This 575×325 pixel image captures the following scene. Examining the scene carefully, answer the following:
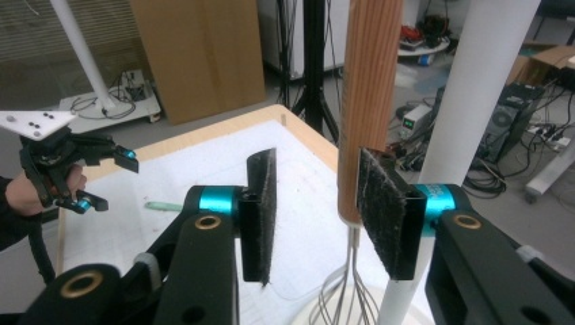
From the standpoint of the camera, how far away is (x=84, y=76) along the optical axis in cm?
229.6

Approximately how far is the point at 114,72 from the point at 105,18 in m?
0.392

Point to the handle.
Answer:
(369,88)

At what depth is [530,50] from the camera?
82.50 inches

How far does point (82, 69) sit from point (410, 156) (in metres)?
2.456

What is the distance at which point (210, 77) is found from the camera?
2.003 m

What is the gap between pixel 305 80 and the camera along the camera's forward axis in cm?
157.7

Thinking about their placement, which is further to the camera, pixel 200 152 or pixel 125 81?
pixel 125 81

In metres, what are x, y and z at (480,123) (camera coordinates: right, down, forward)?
(0.078, -0.016, 0.119)

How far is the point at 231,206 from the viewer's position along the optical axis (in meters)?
0.078

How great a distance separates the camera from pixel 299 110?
5.460ft

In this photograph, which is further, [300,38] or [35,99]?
[35,99]

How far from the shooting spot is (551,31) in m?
2.308

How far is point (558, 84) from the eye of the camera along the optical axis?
200.5 cm

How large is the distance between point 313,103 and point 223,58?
76.3 cm

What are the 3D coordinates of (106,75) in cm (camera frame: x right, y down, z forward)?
(-142.5, -68.3, 229.6)

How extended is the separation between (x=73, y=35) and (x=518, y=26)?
2354 mm

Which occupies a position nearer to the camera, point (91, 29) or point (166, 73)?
point (166, 73)
